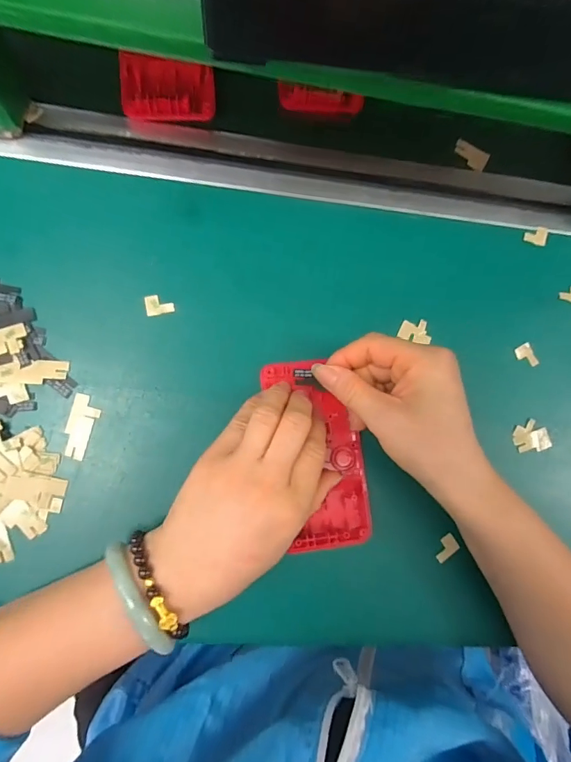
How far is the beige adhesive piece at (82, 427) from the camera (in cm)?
27.5
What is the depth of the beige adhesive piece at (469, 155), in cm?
33.2
